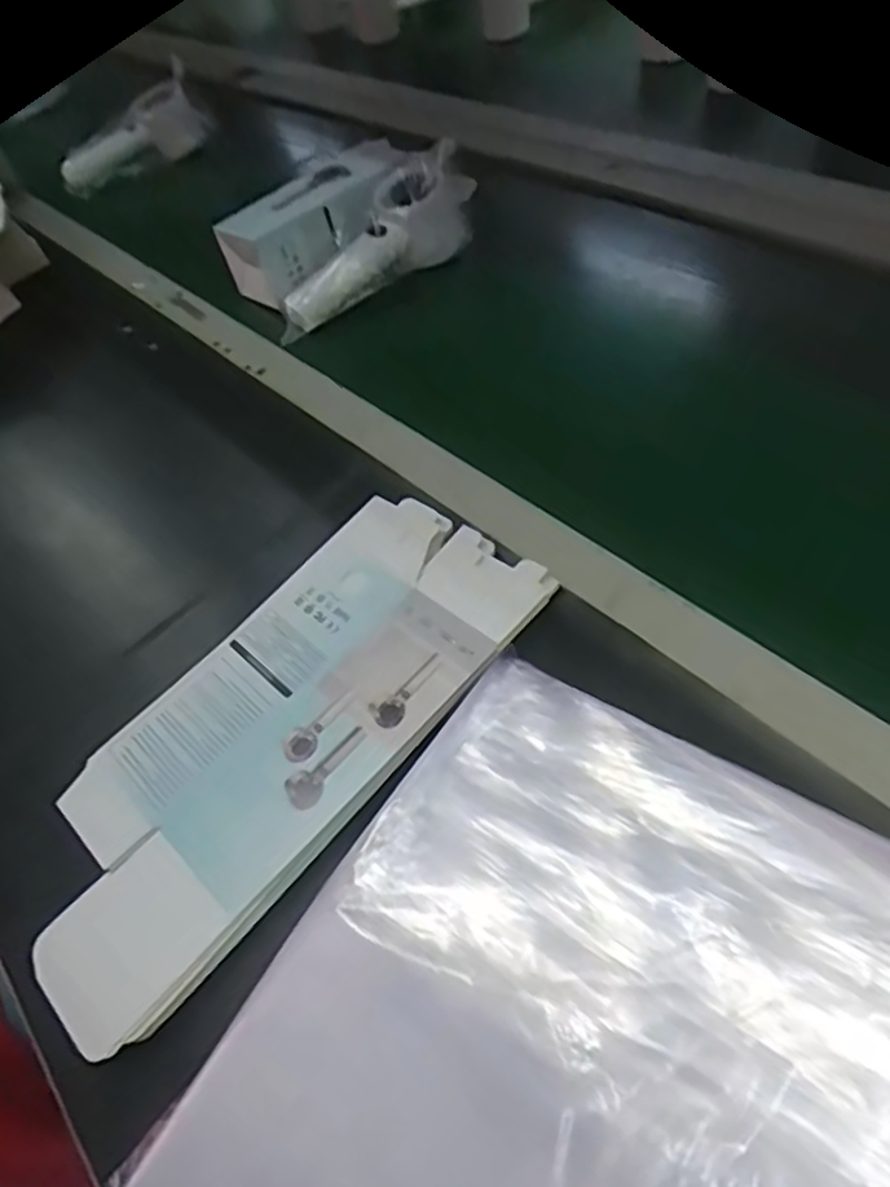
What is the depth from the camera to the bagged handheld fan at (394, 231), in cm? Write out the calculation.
Edge pixels: (284, 299), (470, 197)
Physical size across the line of sight: about 16.9 cm
Size in pixels = sqrt((470 - 284)^2 + (299 - 197)^2) = 212 px
Focal length: about 770 px
Depth = focal length * physical size / size in pixels = 770 * 16.9 / 212 = 61.4 cm
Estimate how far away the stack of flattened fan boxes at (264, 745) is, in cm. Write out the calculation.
Edge pixels: (466, 525), (40, 991)
Physical size across the line of sight: about 29.8 cm
Size in pixels = sqrt((466 - 40)^2 + (991 - 525)^2) = 631 px
Depth = focal length * physical size / size in pixels = 770 * 29.8 / 631 = 36.4 cm
